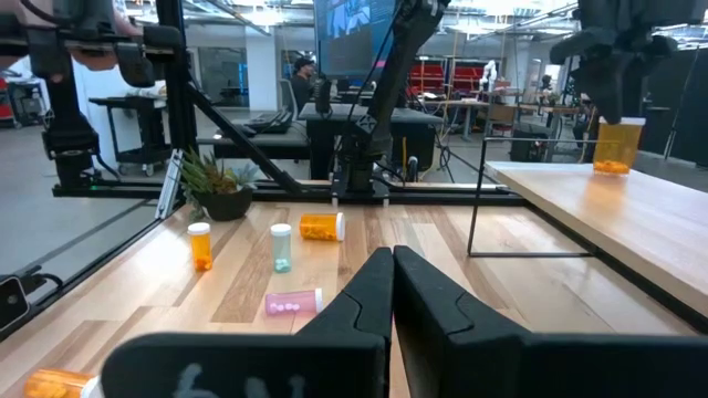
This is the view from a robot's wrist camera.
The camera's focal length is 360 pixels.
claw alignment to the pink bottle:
left by 8 cm and down by 21 cm
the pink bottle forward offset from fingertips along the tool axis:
26 cm
